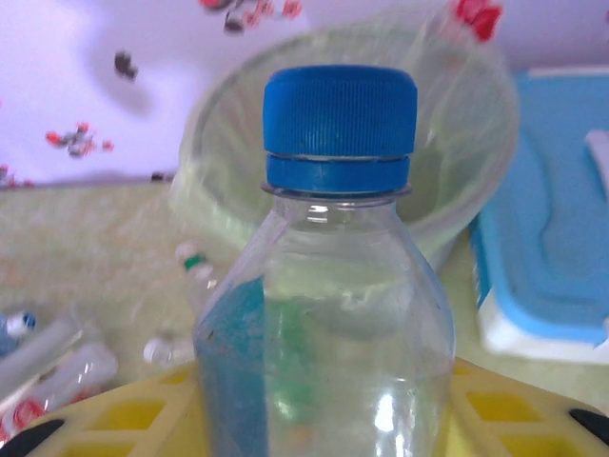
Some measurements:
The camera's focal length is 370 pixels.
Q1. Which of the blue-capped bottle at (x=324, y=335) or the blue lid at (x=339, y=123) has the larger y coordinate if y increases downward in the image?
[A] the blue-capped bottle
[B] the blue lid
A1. [A] the blue-capped bottle

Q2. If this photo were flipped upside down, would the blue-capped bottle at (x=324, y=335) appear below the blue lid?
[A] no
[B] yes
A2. [A] no

